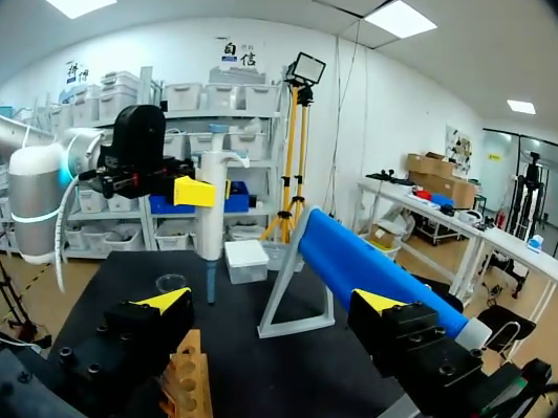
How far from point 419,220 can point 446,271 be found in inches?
52.62

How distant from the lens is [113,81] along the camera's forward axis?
4.072 feet

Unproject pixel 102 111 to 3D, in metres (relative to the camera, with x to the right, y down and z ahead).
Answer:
(-1.502, -0.853, 1.304)

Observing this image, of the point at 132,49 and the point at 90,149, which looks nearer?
the point at 90,149

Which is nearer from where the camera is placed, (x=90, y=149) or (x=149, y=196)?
(x=90, y=149)

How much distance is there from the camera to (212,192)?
0.628 ft

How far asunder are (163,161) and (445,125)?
4.483 metres

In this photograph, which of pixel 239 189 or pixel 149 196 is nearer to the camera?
pixel 149 196

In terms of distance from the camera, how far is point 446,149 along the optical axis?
3137mm

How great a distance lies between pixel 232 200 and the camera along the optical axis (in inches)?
69.38

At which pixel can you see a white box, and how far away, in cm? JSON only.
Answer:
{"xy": [247, 260], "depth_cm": 55.6}

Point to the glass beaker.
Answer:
(171, 282)

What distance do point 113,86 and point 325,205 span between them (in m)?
2.650

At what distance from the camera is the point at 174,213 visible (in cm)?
167.7

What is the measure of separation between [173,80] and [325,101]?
1.708m

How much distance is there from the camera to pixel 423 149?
2973 mm

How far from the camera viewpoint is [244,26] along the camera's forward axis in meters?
1.819

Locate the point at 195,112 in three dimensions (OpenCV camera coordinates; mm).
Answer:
(-646, -759, 1530)

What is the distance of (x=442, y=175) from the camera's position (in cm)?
273.1
